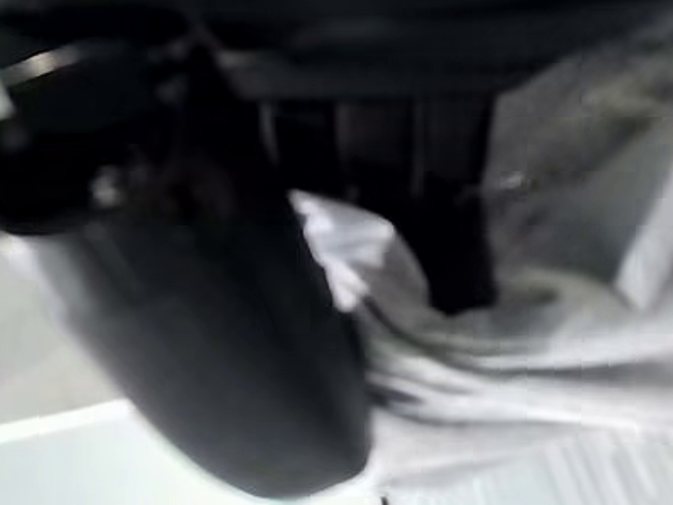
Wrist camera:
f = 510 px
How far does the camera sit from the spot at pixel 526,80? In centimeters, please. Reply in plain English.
In camera coordinates, the spot at pixel 526,80 has a depth of 7.3 centimeters.
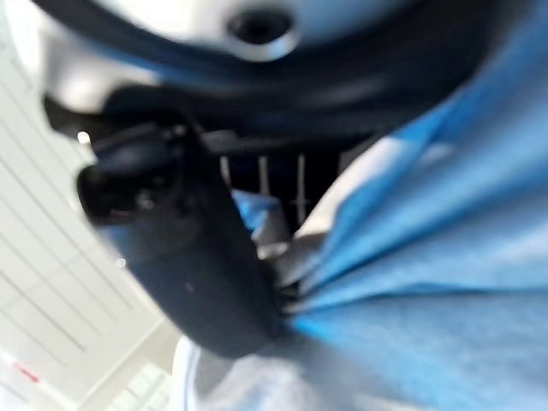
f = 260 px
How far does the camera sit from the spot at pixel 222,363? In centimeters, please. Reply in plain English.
In camera coordinates, the spot at pixel 222,363 has a depth of 10.0 centimeters.
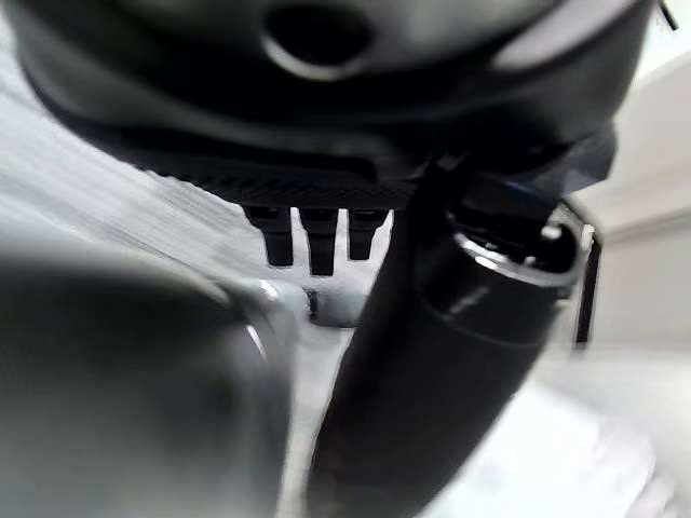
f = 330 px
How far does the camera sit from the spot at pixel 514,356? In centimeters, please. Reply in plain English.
In camera coordinates, the spot at pixel 514,356 has a depth of 7.2 centimeters.
